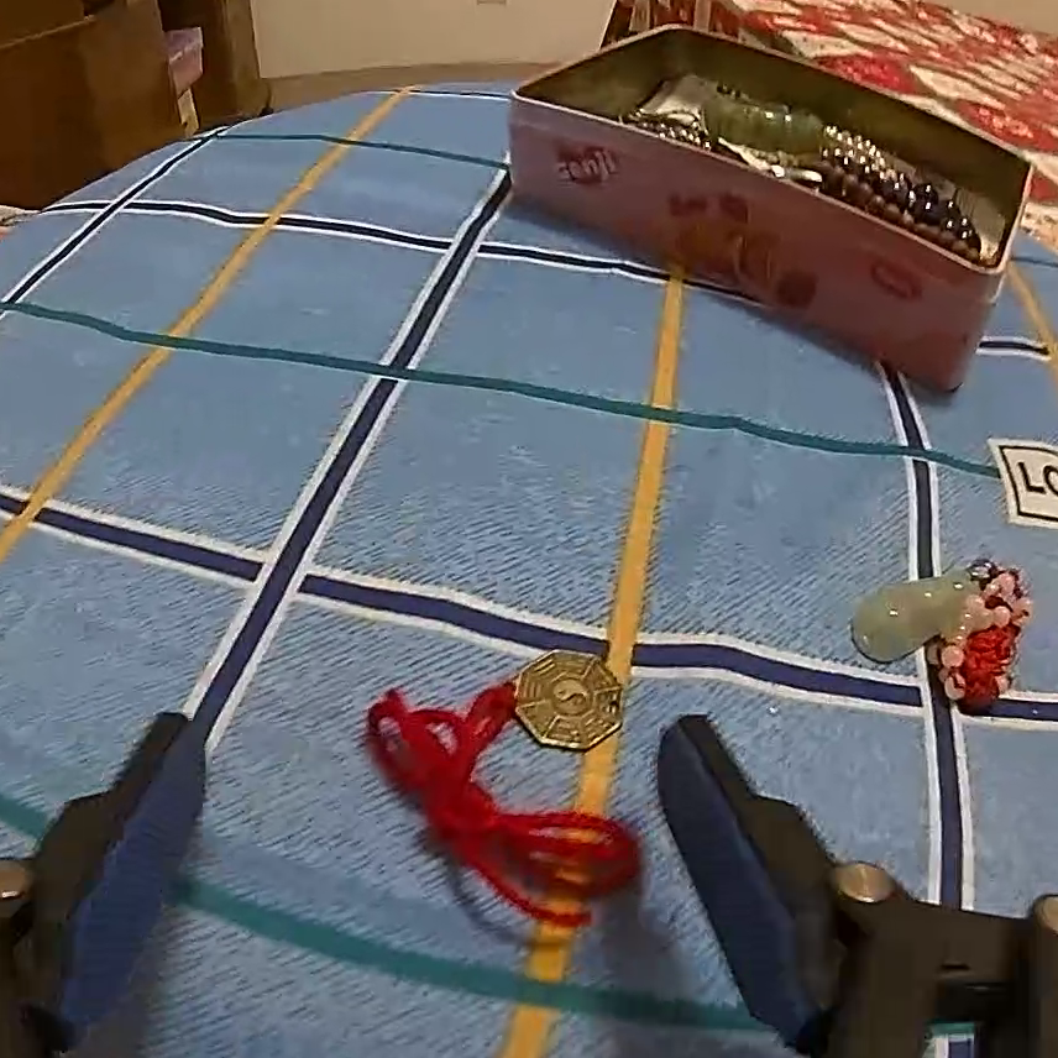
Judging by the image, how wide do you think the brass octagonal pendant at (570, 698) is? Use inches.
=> 0.9 in
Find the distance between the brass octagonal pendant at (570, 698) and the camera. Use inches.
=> 6.0 in
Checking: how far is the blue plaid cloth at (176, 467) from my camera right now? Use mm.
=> 199 mm
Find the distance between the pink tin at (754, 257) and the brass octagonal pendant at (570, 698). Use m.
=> 0.177 m
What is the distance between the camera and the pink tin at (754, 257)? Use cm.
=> 23.7 cm
